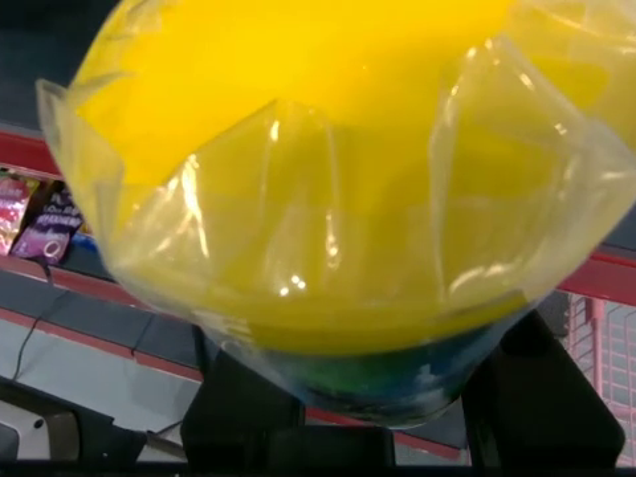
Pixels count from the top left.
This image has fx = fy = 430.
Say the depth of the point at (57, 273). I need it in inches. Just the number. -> 33.8
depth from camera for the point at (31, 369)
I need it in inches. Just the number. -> 49.6
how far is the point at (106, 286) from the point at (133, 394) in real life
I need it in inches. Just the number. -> 19.5
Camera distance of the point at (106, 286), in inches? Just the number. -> 32.6
